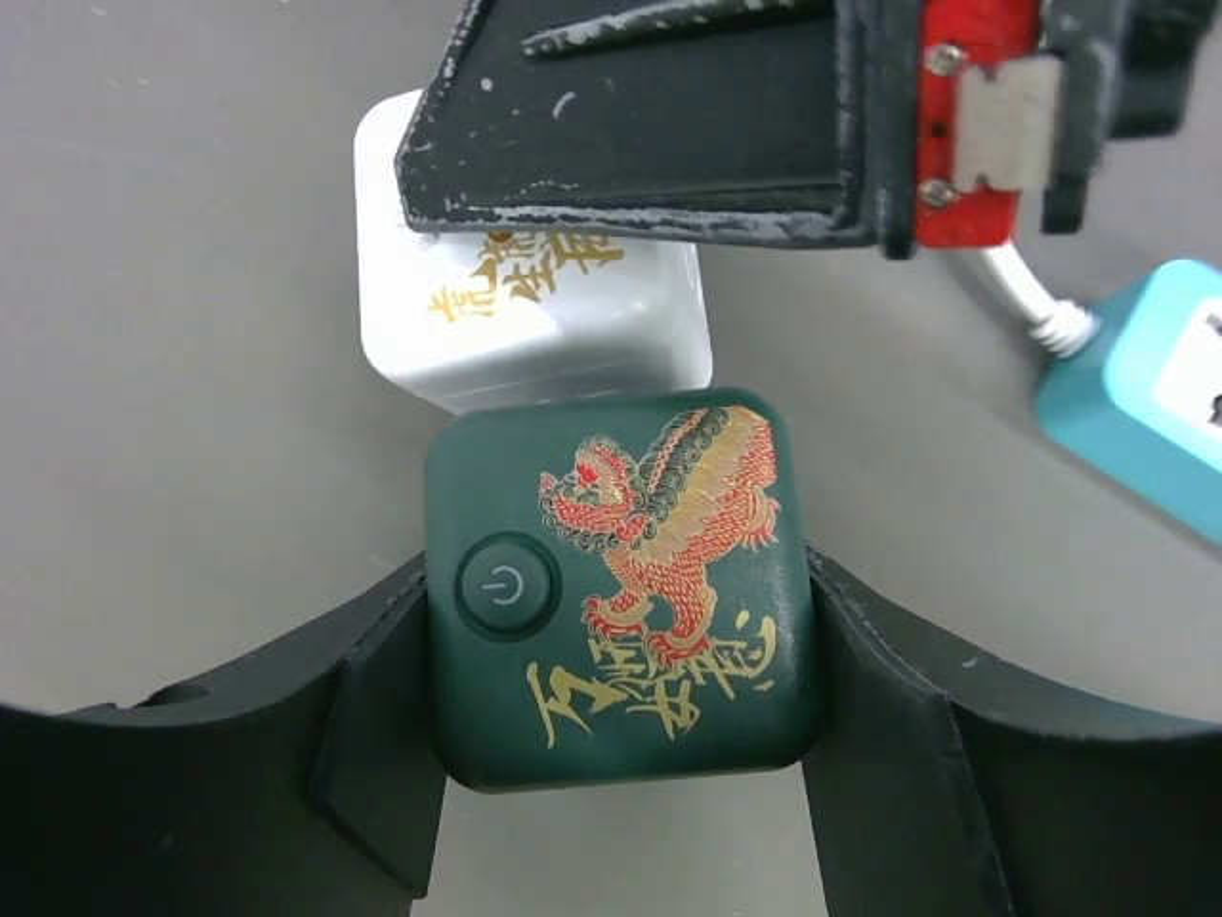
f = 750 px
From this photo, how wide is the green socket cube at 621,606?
56 mm
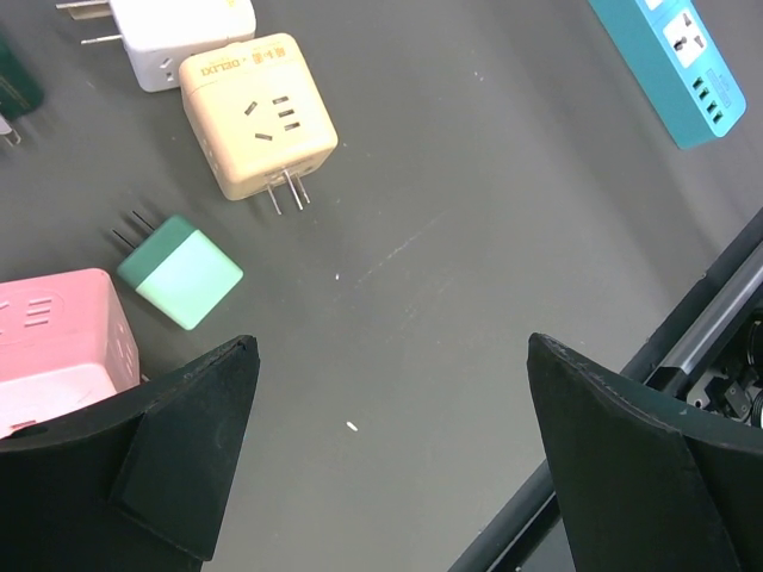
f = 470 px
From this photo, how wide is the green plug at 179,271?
44 mm
